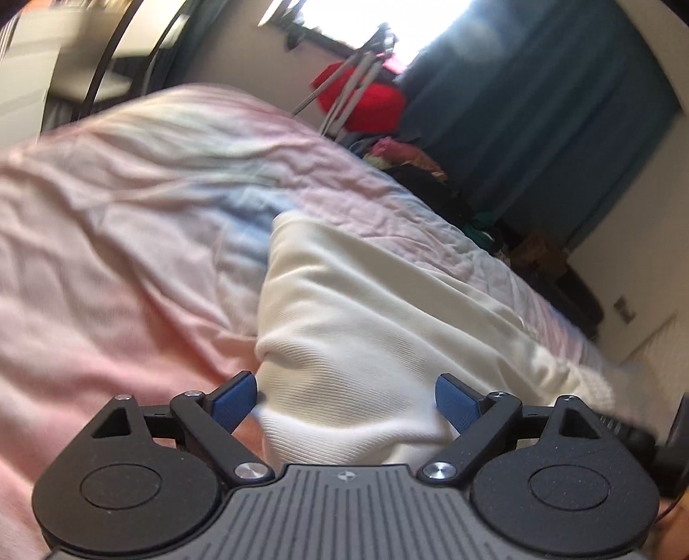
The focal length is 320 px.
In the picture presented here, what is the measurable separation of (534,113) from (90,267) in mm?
1930

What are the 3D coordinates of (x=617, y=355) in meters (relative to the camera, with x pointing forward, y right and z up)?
(1.240, 1.433, -0.294)

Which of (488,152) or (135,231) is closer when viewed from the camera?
(135,231)

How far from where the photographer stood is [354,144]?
55.30 inches

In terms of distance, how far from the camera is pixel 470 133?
1453 mm

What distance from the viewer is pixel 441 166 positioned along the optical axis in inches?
62.58

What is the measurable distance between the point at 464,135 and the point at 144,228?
5.514 feet

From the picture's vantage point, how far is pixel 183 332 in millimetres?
182

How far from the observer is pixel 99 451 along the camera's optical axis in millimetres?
55

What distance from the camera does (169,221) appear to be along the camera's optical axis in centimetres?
23.6

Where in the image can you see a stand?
(352, 92)

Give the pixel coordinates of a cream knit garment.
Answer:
(387, 327)

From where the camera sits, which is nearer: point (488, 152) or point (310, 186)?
point (310, 186)

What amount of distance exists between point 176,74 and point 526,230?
2261 millimetres

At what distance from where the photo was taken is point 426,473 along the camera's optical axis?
0.202 ft

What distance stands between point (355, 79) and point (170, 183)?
0.970 metres

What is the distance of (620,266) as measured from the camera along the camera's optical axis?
1.408m

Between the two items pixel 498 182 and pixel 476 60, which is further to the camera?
pixel 498 182

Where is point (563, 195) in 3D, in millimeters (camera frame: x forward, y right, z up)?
(1595, 1335, 643)
